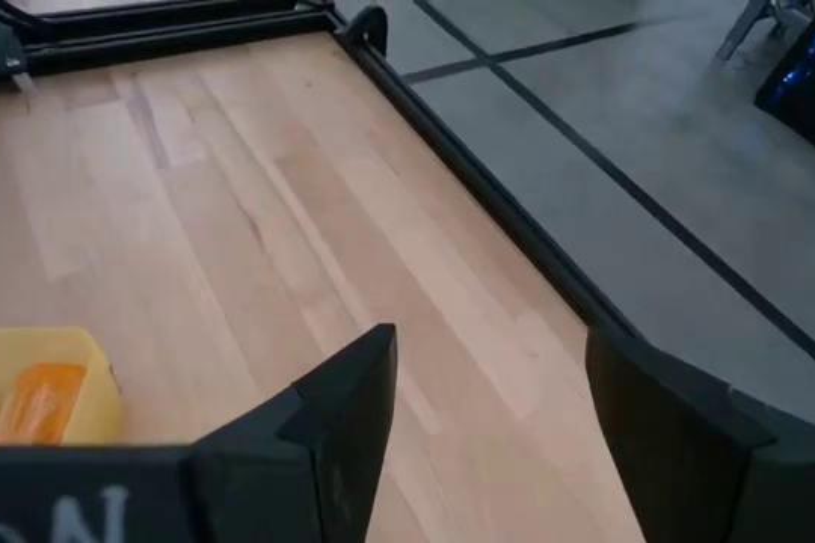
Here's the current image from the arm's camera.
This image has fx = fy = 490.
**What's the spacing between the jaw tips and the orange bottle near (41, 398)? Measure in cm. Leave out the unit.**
27.2

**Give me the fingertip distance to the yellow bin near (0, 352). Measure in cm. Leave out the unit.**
29.5

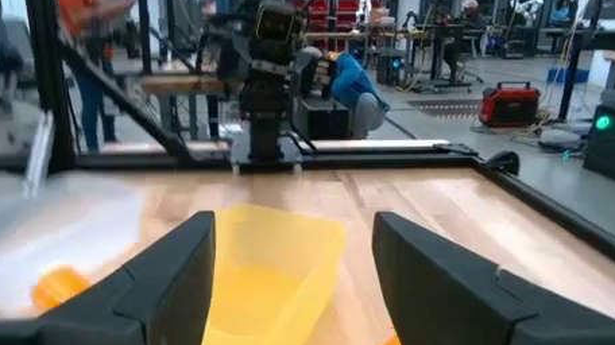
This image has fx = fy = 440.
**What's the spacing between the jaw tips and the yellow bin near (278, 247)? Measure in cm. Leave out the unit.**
35.0

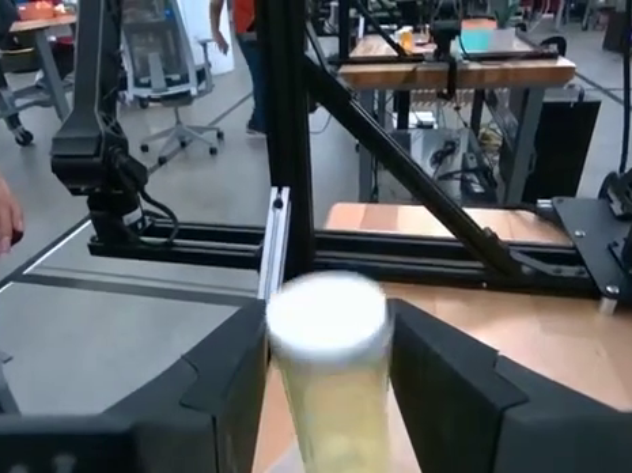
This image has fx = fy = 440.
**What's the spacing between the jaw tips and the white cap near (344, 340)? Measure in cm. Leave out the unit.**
1.7

